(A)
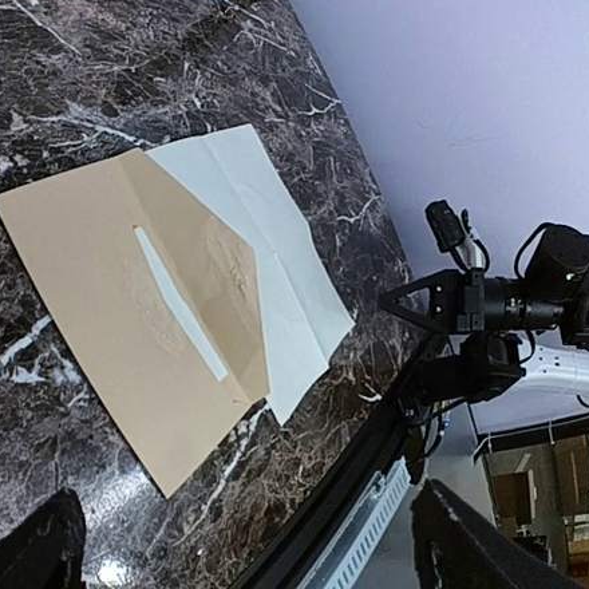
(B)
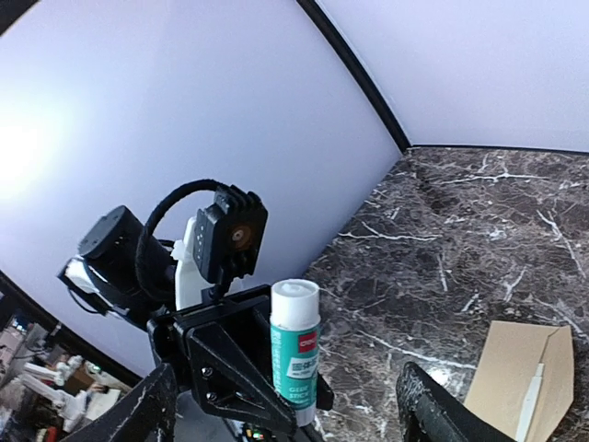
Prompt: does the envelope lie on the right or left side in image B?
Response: right

